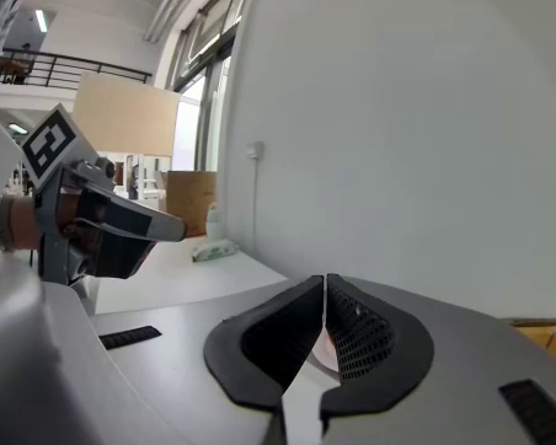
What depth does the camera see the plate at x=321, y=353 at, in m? 0.348
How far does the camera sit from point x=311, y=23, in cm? 54.6
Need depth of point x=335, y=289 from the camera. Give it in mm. 100
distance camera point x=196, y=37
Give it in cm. 244.4
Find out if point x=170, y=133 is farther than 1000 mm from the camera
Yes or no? Yes
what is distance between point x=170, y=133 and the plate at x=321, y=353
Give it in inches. 84.4
